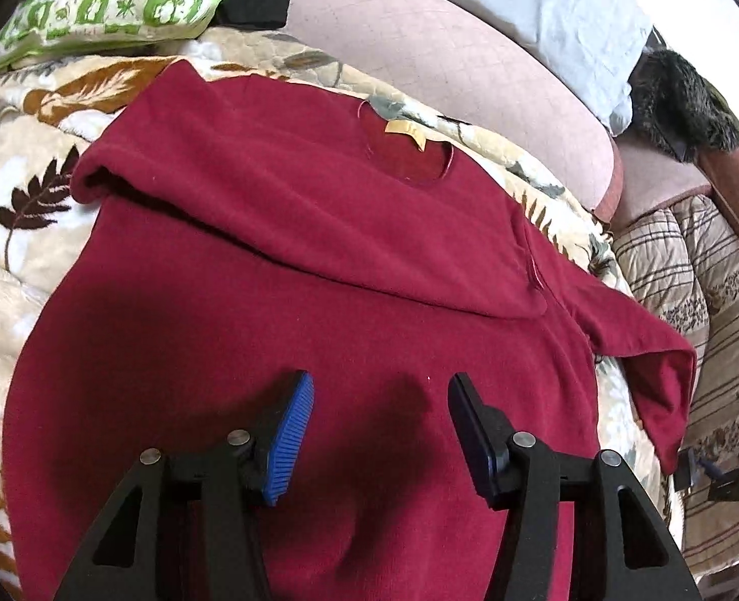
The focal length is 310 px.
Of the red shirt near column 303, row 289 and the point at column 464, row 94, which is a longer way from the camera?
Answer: the point at column 464, row 94
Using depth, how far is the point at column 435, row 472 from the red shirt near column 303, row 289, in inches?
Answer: 4.0 inches
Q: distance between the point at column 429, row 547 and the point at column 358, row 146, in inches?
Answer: 10.4 inches
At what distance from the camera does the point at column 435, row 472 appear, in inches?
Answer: 4.6 inches
